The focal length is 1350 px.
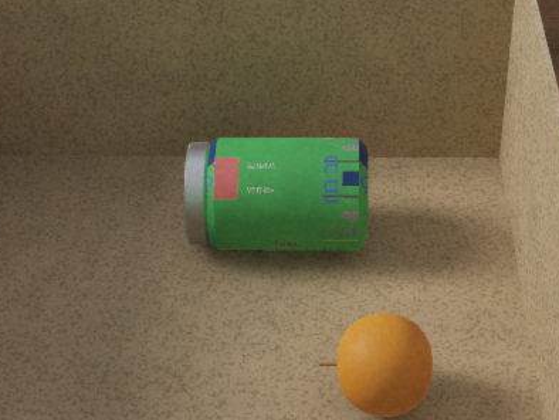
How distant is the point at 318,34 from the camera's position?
3.135 feet

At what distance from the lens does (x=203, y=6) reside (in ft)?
3.102

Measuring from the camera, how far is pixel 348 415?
80.1 cm

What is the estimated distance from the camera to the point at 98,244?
36.88 inches

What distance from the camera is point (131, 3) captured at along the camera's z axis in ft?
3.104

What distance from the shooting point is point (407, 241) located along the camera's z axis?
3.061 feet
